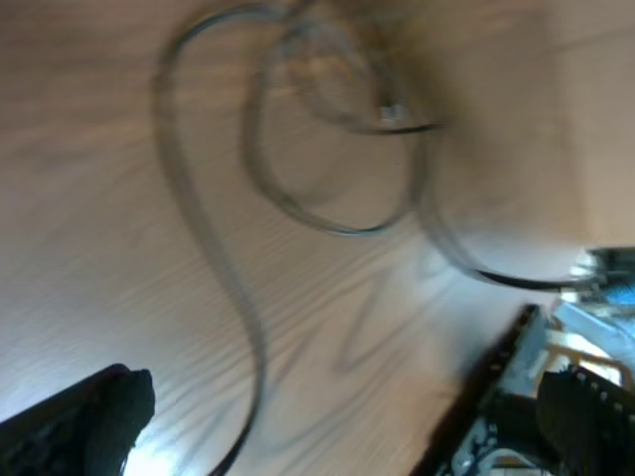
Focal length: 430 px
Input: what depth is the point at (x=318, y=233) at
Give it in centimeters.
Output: 36.0 cm
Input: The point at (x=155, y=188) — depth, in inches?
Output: 10.7 in
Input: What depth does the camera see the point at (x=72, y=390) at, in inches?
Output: 3.2 in
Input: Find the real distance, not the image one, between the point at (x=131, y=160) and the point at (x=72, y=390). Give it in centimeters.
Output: 20.8 cm
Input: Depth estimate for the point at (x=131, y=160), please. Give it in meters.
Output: 0.263 m
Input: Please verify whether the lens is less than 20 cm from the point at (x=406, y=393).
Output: nope
